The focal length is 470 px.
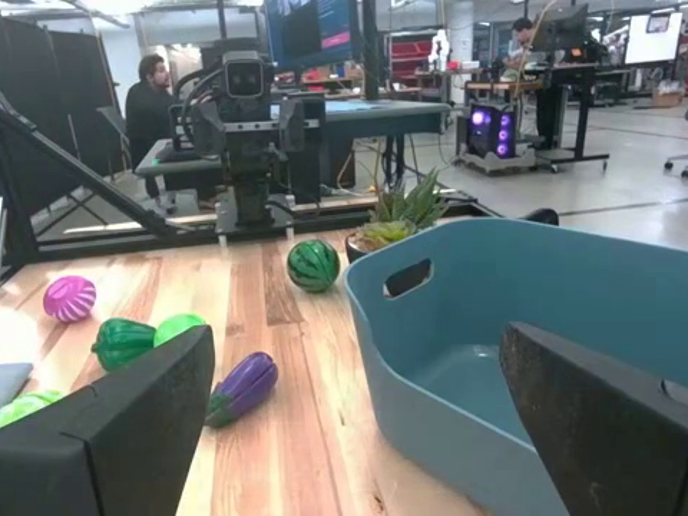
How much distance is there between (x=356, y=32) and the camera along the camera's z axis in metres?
0.960

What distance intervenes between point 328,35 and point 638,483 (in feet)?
3.701

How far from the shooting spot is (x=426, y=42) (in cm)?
508.3

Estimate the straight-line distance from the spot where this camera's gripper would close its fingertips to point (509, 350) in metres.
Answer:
0.034

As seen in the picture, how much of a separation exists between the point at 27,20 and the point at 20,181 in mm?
4251

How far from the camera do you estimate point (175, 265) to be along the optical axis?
0.659 meters

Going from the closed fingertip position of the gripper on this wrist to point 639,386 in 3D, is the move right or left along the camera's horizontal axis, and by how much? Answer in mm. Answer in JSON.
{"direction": "right", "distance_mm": 42}

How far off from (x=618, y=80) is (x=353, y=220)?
6167mm

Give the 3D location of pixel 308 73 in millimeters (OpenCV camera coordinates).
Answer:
(-95, -488, 1230)

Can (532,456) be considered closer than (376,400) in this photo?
Yes

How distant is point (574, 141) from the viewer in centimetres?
512.3

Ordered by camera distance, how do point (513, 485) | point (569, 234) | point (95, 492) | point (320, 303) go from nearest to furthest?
point (95, 492), point (513, 485), point (569, 234), point (320, 303)

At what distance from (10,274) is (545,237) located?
2.325 feet

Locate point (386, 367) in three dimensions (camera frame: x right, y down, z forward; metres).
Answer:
(0.025, 0.065, 0.277)

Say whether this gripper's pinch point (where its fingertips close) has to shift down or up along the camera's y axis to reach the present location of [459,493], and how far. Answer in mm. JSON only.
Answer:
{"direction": "down", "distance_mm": 124}

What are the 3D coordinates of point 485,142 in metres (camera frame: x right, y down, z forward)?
(1.469, -1.208, 4.979)

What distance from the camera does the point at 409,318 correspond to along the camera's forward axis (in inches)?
14.55

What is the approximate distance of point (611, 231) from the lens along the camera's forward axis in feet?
10.503

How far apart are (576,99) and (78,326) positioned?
512.2 cm

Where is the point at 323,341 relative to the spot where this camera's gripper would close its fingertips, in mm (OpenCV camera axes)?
(-24, 63, 345)

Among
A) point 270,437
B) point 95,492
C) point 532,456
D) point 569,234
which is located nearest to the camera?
point 95,492

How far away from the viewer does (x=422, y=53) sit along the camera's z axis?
16.804 feet

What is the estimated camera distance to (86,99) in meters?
4.339

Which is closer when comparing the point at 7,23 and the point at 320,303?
the point at 320,303

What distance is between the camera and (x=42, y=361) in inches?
17.14

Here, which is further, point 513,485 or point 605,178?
point 605,178

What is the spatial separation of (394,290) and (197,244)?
1.458 feet
